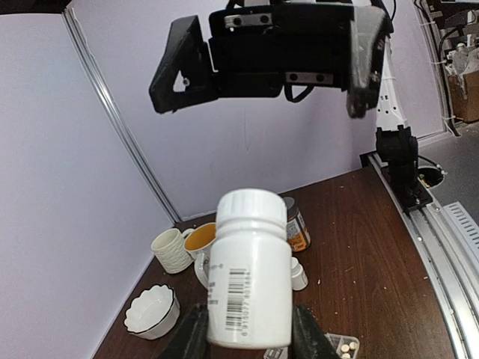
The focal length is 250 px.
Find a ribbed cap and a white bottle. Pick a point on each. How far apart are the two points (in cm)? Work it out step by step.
Ribbed cap: pixel (263, 205), depth ≈ 9.5 cm
White bottle: pixel (250, 293), depth ≈ 7.7 cm
Offset in the image plane ≈ 2.8 cm
Depth offset = 9.5 − 7.7 = 1.8 cm
Straight-line distance = √(offset in the image plane² + depth offset²) = √(2.8² + 1.8²) = 3.3 cm
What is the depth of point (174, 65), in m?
0.126
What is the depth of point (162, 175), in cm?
89.8
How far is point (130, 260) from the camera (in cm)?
70.5
